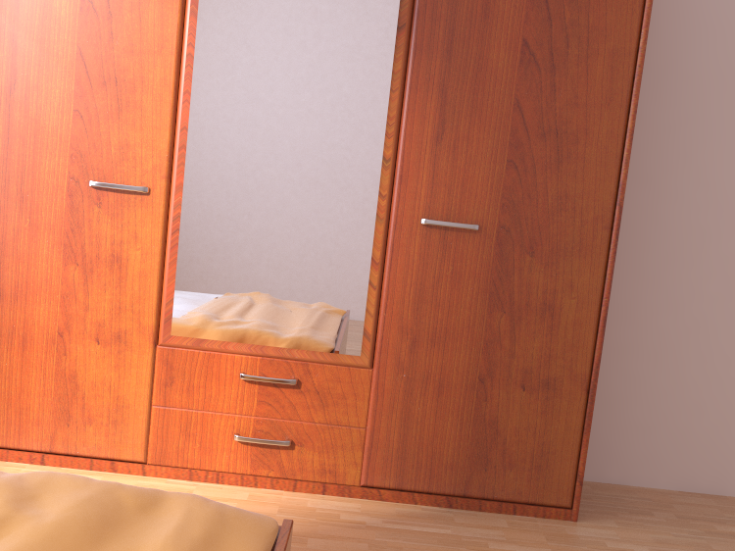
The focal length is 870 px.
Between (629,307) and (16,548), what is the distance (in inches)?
93.4

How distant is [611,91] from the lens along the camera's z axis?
2.65 meters

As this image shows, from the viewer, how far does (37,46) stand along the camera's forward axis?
2.67 metres

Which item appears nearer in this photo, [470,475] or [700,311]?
[470,475]

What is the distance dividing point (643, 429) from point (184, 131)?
1955mm

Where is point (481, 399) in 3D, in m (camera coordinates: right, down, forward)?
(0.36, 0.39, 2.74)

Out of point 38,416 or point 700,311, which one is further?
point 700,311

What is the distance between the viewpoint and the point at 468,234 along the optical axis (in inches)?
106

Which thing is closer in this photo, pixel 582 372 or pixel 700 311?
pixel 582 372

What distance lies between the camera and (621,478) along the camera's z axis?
322cm

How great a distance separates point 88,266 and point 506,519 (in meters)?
1.53

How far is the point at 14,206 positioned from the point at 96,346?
49cm

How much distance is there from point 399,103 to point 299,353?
831mm

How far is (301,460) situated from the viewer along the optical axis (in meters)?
2.77

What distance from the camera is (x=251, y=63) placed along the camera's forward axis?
2.65 m

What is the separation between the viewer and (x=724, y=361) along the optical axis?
10.4 ft

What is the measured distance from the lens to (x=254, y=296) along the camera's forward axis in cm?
271

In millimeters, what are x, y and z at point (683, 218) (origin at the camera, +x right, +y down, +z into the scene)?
(1148, -208, 3138)

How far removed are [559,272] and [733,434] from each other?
1103mm

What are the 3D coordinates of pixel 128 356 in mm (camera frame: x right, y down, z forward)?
(-748, 254, 2740)

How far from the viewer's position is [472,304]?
2710mm
